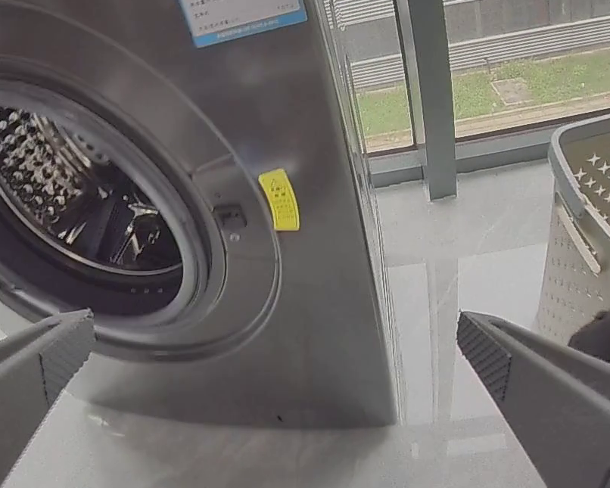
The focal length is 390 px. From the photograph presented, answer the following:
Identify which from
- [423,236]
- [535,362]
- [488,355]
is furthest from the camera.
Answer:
[423,236]

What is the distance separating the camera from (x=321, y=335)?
41.4cm

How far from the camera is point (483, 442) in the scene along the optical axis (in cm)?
56.4

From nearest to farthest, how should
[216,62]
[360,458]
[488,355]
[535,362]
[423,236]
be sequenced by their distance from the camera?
[535,362] < [488,355] < [216,62] < [360,458] < [423,236]

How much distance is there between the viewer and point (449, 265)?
0.801 m

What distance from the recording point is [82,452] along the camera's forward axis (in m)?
0.664

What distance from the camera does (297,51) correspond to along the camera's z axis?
0.201m

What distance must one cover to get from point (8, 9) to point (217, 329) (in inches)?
14.21

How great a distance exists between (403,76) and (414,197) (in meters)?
0.295

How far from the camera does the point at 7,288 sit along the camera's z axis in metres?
0.468

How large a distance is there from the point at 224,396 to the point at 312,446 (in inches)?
6.97

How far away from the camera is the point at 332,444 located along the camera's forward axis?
0.621 meters

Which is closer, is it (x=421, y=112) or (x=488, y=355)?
(x=488, y=355)

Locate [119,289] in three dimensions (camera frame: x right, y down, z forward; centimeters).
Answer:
(-24.0, 6.9, 49.9)

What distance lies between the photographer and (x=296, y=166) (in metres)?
0.260

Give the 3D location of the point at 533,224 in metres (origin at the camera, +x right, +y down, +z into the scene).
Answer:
(0.492, -0.018, 0.806)

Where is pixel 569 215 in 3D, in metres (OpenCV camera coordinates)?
(0.307, -0.016, 0.421)

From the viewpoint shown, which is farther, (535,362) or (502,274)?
(502,274)

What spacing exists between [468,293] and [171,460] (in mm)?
597

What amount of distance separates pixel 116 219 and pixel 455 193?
74.9cm

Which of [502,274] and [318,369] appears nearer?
[318,369]

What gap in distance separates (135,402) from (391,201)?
27.60 inches

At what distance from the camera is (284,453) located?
62.4cm
